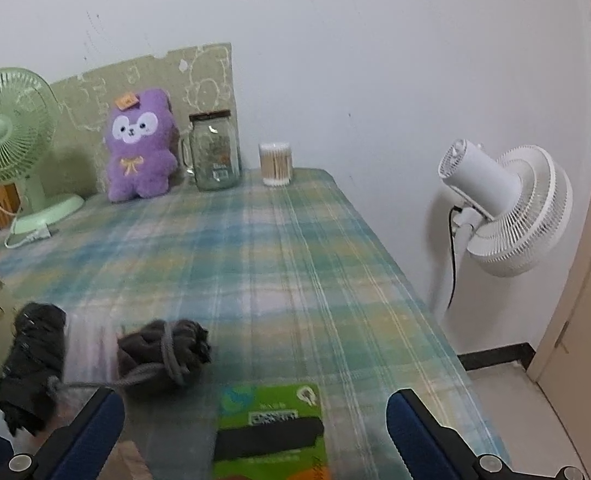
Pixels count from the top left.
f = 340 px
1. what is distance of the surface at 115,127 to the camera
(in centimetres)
55.3
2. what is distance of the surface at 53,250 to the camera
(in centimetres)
40.0
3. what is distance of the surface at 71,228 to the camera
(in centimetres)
47.6
